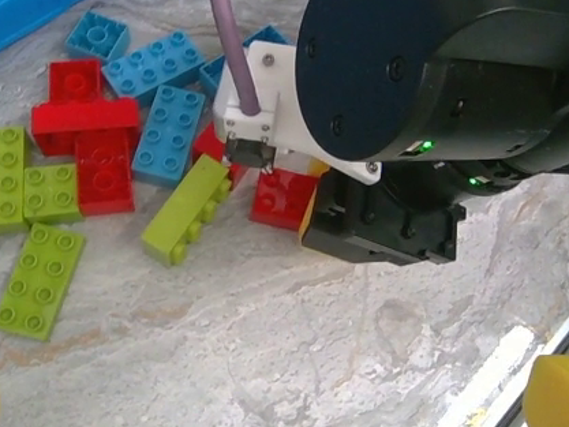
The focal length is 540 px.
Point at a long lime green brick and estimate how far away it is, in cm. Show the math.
Location: (27, 313)
Edge pixels: (18, 335), (59, 230)
Size in the image = √((59 − 18)² + (335 − 230)²) = 113 px
True size ≈ 6.3 cm
Depth = focal length × true size ÷ size in the image = 540 × 6.3 ÷ 113 = 30.1 cm
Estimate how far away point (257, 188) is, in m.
0.34
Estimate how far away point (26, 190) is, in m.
0.32
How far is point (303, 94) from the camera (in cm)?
16.8
